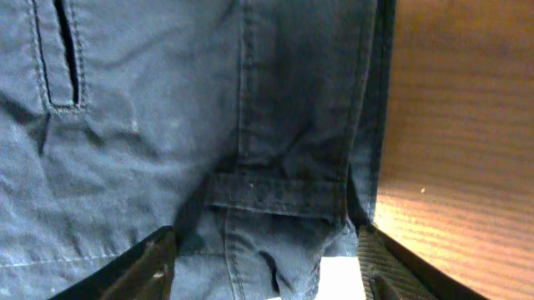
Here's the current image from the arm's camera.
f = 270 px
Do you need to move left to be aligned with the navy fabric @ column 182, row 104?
yes

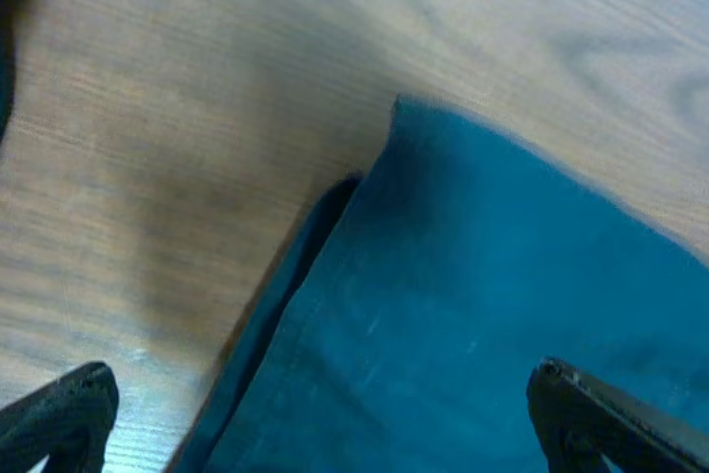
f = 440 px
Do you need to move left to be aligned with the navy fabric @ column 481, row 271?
no

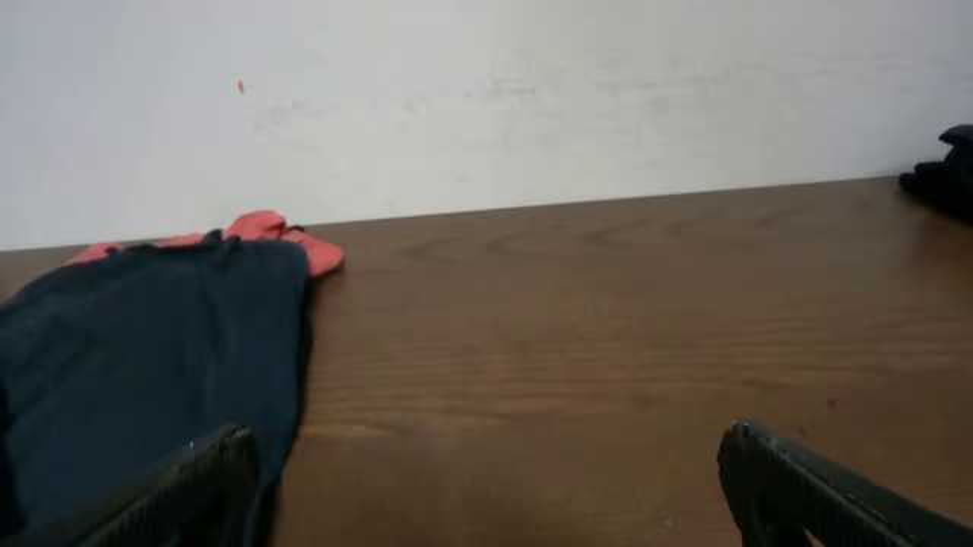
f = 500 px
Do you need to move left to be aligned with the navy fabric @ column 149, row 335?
yes

